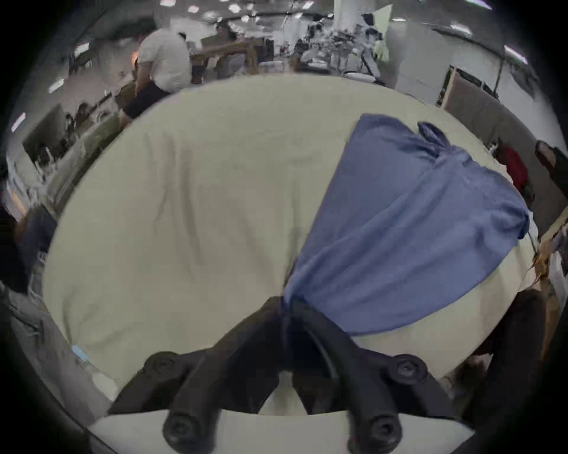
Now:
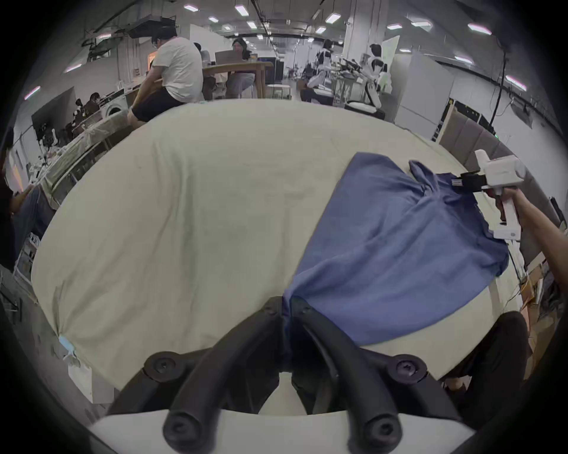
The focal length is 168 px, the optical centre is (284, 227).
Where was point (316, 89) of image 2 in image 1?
[310, 62]
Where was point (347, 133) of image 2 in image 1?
[351, 99]
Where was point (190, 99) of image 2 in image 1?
[181, 88]
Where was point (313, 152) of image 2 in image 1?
[318, 120]
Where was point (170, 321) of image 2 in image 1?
[181, 321]
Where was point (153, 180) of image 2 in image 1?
[150, 171]
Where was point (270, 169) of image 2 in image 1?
[274, 140]
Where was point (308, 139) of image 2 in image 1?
[311, 108]
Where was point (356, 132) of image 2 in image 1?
[360, 98]
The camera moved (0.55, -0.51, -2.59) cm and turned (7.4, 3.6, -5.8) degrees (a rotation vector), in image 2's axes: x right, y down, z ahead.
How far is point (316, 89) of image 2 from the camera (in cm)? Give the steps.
Match in image 1: (310, 62)
Lens distortion: too large to triangulate
Estimated depth ≈ 259.9 cm
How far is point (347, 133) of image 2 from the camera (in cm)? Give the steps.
Match in image 1: (351, 99)
Lens distortion: too large to triangulate
Estimated depth ≈ 47.9 cm
